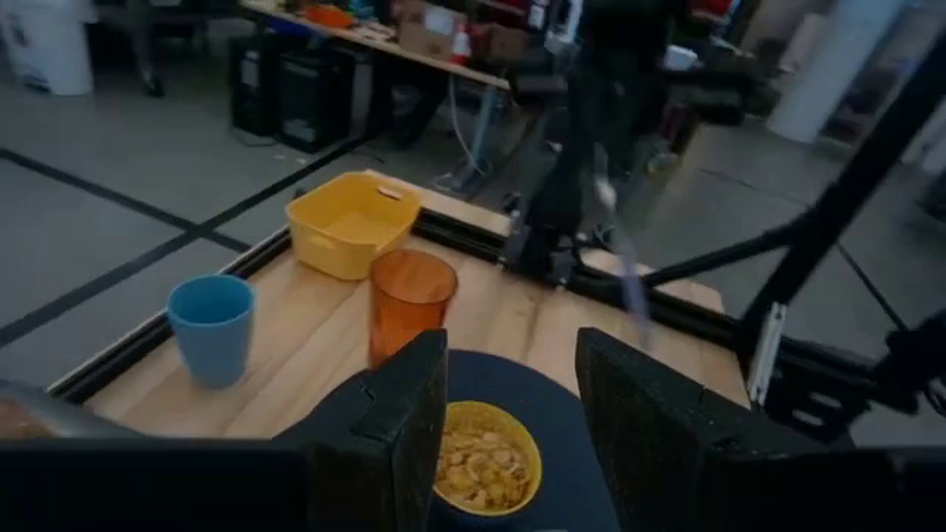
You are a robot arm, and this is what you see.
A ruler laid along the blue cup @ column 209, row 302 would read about 4.6 inches.
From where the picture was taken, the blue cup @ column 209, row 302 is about 19.6 inches away.
